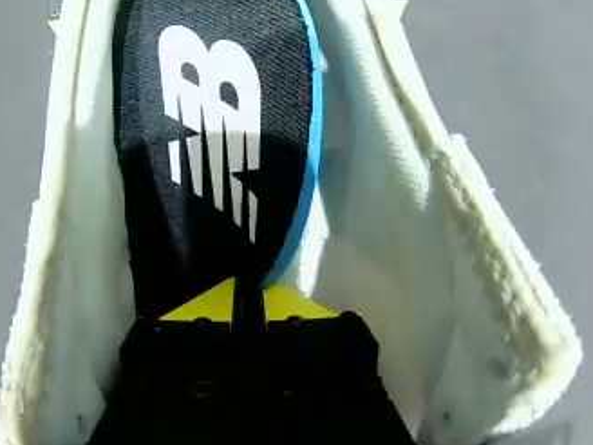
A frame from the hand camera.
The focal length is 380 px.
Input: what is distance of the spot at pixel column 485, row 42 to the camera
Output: 168 millimeters
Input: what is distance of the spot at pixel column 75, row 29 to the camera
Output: 57 millimeters
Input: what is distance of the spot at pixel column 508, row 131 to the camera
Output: 169 millimeters
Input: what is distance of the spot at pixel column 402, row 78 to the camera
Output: 67 millimeters
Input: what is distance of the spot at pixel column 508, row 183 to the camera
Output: 169 millimeters
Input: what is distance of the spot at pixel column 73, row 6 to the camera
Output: 56 millimeters
